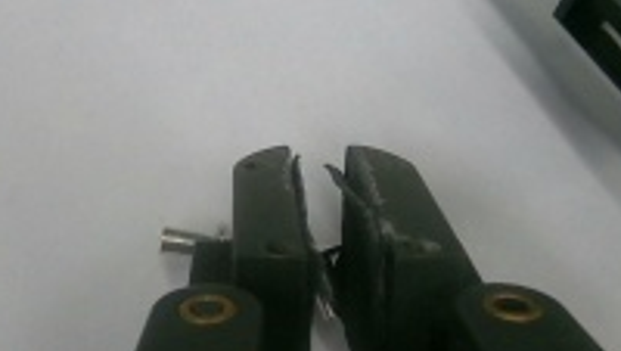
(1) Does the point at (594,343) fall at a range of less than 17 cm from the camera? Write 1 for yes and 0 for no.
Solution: 1
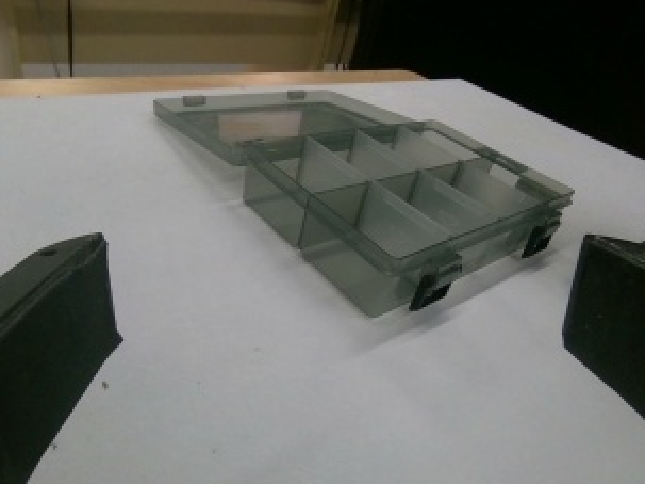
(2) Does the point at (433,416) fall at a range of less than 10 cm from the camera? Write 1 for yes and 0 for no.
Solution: 0
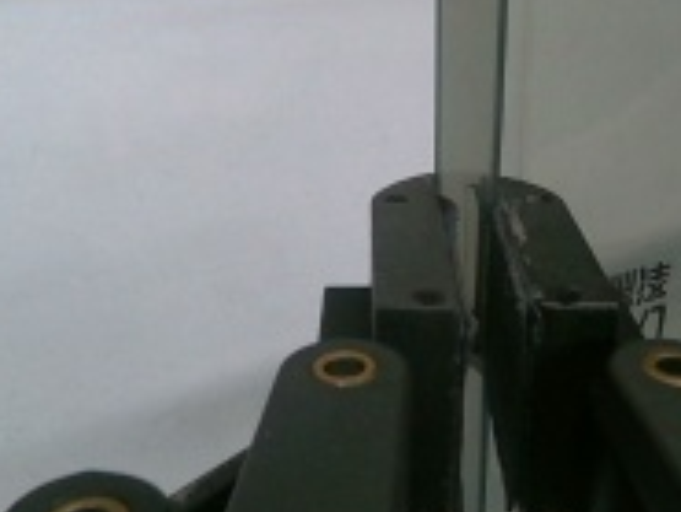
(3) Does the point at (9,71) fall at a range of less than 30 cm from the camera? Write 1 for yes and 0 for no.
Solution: 1
